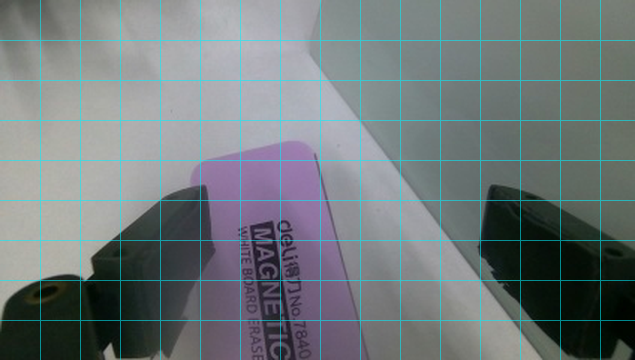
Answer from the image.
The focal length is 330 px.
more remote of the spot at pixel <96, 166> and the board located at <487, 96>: The spot at pixel <96, 166>.
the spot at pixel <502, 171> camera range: 0.112 m.
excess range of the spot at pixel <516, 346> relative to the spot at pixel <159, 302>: 0.054 m.
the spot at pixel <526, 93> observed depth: 0.100 m.
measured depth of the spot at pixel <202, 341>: 0.102 m.
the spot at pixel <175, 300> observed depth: 0.072 m.
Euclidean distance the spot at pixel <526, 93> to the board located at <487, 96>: 0.013 m.
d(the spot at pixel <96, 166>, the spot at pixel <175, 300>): 0.131 m.
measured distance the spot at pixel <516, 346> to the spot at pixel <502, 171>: 0.065 m.
